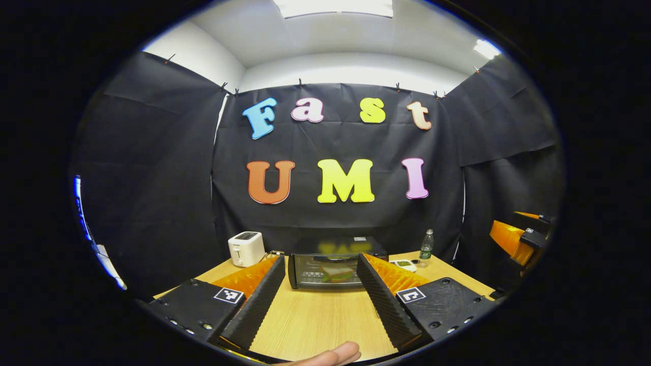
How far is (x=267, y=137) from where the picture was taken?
0.953 m

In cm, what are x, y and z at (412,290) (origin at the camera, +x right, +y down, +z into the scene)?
(5.0, 6.6, 6.2)

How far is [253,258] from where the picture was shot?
0.617 m

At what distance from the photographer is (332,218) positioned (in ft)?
2.966

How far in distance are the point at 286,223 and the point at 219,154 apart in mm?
700

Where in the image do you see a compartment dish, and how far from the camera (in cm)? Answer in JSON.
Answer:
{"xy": [404, 264], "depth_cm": 57.7}

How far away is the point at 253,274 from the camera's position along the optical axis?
97 mm

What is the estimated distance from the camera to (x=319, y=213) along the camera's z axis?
91.5 cm

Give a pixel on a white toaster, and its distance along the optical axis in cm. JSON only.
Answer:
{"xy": [245, 248], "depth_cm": 60.0}

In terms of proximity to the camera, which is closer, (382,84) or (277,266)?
(277,266)

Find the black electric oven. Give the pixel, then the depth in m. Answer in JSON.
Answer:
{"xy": [330, 264], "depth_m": 0.475}

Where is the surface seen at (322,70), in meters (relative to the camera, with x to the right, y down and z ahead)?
(-0.010, -1.088, 1.020)

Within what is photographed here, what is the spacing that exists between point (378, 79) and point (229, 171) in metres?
1.418

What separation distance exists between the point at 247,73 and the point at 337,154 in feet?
4.803

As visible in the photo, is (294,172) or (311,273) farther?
(294,172)

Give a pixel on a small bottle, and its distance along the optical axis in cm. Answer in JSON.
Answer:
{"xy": [426, 246], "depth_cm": 53.8}

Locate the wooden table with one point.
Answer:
[315, 320]

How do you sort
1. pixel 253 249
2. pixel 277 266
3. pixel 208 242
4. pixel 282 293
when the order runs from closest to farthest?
pixel 277 266
pixel 282 293
pixel 253 249
pixel 208 242

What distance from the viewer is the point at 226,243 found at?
906mm

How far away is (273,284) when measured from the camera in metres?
0.100

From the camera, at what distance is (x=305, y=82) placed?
1.013 m

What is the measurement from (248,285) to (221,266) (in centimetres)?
75.1
